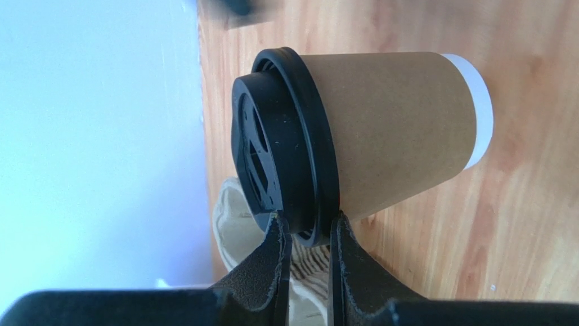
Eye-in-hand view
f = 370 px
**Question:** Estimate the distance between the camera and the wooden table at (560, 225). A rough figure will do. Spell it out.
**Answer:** Eighteen centimetres.

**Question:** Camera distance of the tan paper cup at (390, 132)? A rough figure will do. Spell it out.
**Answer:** Fourteen centimetres.

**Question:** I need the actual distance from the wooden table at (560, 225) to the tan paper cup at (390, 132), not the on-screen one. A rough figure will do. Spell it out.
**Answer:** Twelve centimetres.

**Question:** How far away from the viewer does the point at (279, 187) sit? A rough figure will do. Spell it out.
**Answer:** Thirteen centimetres.

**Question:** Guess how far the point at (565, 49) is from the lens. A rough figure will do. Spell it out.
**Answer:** Seventeen centimetres.

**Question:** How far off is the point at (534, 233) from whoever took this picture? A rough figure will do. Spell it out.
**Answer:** Nineteen centimetres.

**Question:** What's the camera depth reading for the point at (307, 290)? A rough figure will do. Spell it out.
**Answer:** Twenty-four centimetres.

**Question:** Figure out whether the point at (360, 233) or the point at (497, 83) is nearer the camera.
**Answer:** The point at (497, 83).

